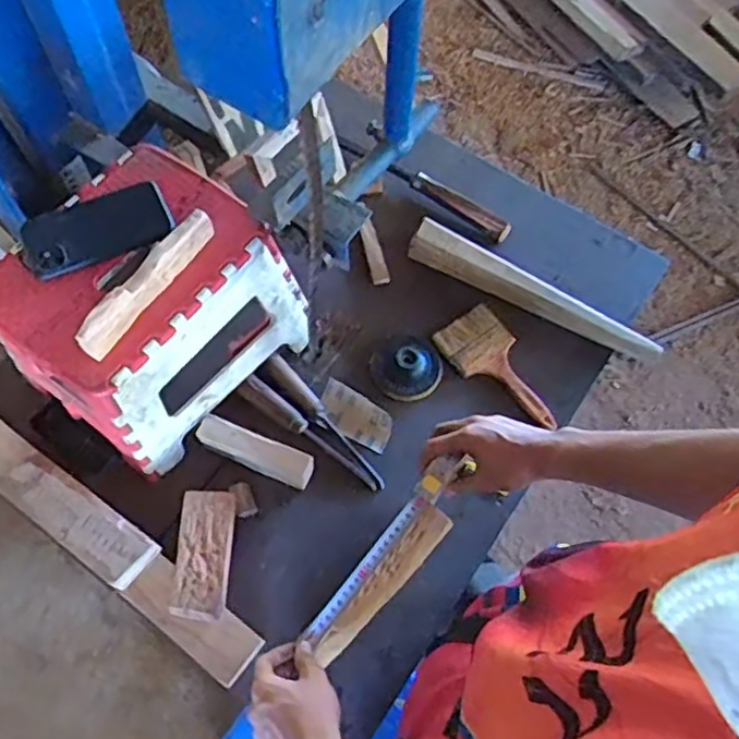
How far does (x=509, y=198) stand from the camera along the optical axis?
39.01 inches

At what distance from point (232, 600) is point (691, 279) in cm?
147.1

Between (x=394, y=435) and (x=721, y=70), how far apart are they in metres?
1.667

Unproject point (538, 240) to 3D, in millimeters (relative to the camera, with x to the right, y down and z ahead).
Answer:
(239, -182, 978)

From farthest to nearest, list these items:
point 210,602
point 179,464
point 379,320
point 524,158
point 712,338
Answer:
point 524,158
point 712,338
point 379,320
point 179,464
point 210,602

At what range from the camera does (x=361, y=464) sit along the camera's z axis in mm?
843

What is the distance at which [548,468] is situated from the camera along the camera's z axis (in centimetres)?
68.2

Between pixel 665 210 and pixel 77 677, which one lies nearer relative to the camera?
pixel 77 677

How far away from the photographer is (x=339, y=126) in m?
1.046

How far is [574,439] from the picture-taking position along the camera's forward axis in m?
0.666

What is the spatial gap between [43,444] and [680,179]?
174.6 cm

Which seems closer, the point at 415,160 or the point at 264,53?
the point at 264,53

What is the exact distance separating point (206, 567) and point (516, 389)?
1.413ft

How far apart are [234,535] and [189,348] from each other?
0.233 meters

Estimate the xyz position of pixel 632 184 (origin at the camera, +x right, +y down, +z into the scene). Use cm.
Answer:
(72.0, -50.5, 189.5)

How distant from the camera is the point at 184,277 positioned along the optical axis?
0.725 metres

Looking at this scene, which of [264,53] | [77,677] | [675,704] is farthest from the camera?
[77,677]

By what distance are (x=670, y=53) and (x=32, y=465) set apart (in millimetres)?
1936

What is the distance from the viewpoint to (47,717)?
53.05 inches

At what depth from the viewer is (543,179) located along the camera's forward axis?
197.7 cm

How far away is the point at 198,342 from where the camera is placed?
2.413 ft

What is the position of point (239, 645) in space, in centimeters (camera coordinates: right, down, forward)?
(-14.0, 29.7, 74.5)

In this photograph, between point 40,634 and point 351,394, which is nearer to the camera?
point 351,394
